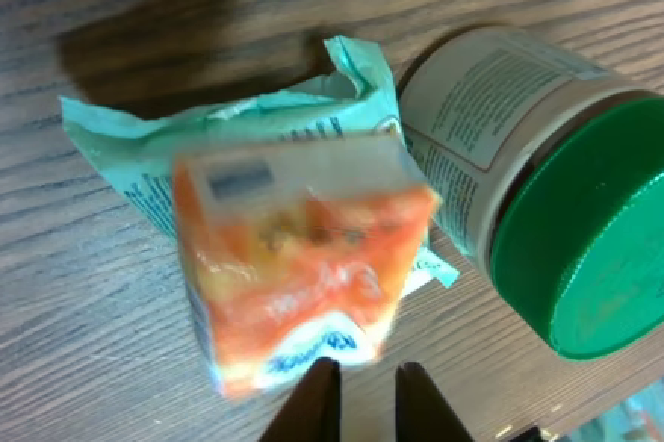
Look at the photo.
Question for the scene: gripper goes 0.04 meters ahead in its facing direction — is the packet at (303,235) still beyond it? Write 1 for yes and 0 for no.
0

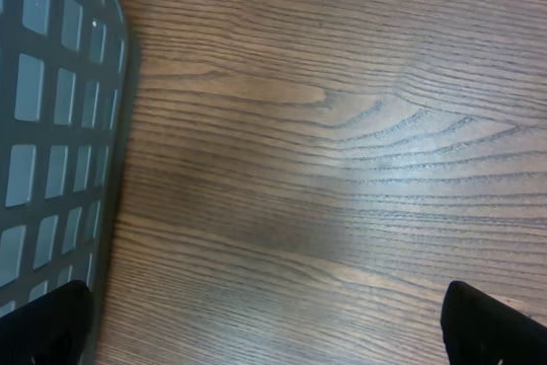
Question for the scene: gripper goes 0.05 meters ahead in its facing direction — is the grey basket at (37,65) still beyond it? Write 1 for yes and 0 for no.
1

